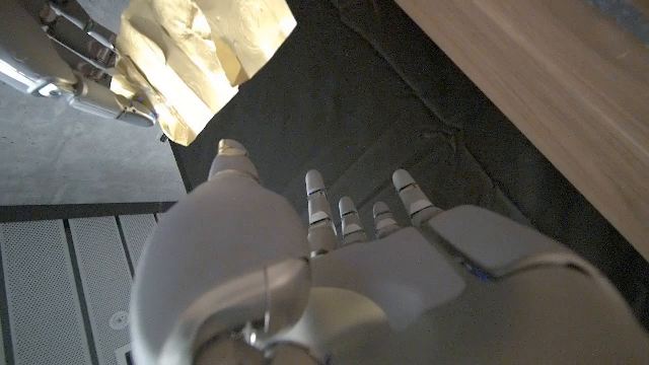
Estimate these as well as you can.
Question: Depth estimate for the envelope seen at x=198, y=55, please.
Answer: 15.9 cm

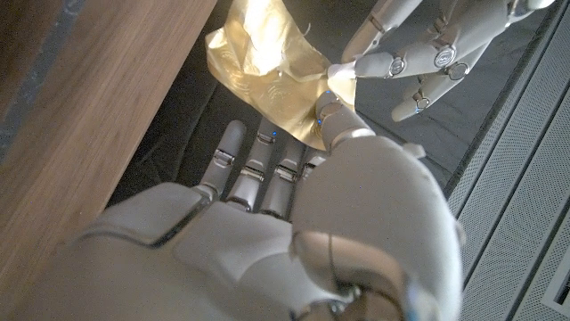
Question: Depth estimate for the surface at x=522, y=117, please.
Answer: 122.7 cm

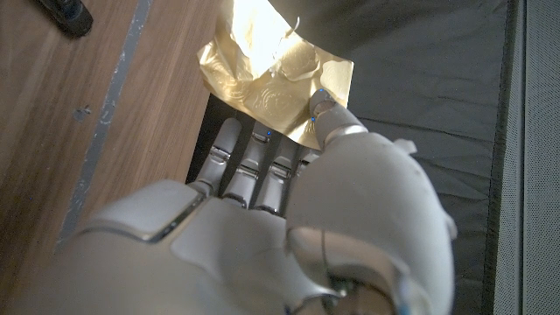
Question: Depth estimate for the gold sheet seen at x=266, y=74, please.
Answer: 13.0 cm

